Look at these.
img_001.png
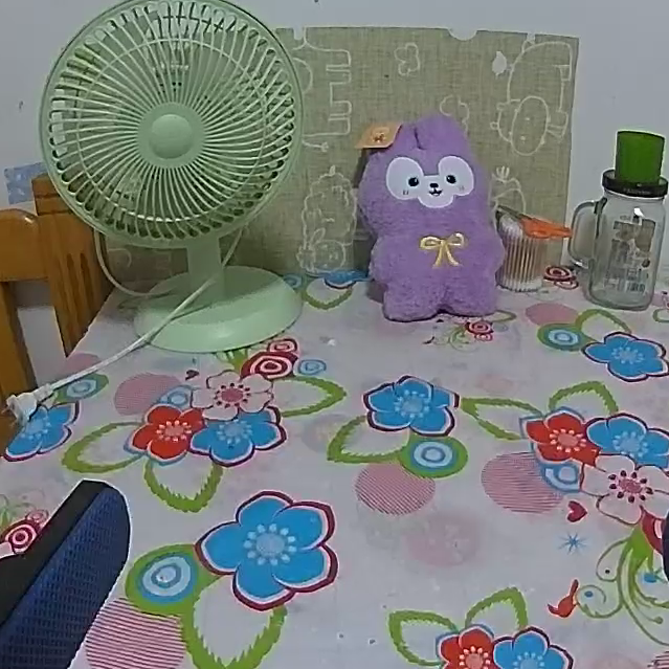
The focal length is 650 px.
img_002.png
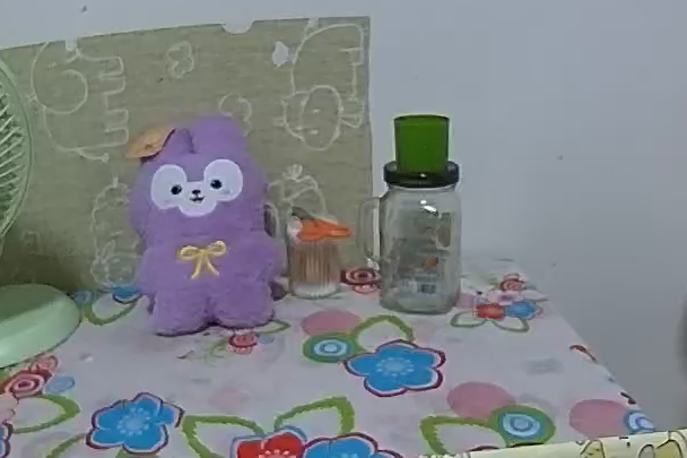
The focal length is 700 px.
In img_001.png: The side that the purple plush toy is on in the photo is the right.
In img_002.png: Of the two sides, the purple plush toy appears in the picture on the left.
